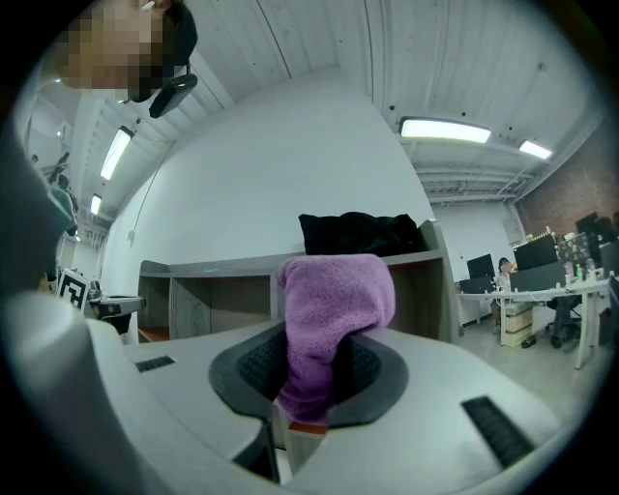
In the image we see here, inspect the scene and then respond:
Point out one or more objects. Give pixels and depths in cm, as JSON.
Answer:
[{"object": "purple cloth", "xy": [333, 300], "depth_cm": 7.8}]

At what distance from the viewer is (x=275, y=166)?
0.49m

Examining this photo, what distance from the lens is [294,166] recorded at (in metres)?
0.47

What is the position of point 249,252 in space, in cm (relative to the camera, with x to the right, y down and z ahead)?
(-17.7, 2.7, 41.2)

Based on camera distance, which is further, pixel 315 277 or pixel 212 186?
pixel 212 186

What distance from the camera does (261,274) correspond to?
228 millimetres

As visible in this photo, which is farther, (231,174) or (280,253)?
(231,174)

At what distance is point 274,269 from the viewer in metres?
0.23

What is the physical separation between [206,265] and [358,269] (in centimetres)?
52.4

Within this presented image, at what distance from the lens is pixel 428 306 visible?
208mm

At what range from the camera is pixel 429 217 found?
0.31 m

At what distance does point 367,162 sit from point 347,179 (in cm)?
9.0

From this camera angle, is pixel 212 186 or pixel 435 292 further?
pixel 212 186

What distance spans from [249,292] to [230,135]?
2.997ft

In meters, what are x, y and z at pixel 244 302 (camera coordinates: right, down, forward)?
(-0.178, 0.161, 0.368)

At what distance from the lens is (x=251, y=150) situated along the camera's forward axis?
576mm

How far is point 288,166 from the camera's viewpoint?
1.559ft

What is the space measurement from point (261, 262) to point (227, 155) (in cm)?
63.3
